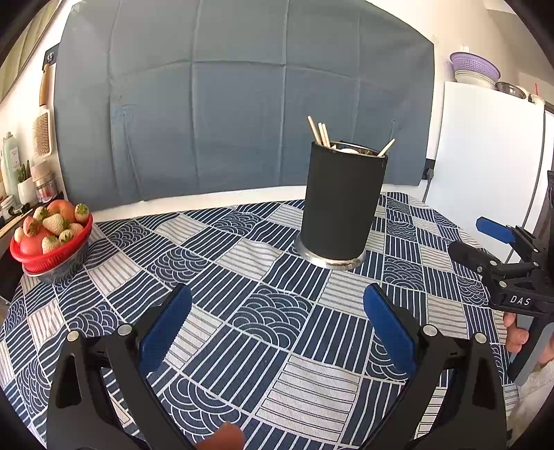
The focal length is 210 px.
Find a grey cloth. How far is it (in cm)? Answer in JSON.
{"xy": [177, 97], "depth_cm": 35.1}
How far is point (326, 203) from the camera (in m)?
0.260
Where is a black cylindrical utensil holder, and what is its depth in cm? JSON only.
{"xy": [345, 183], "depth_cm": 23.8}
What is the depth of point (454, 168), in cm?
58.3
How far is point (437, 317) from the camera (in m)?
0.201
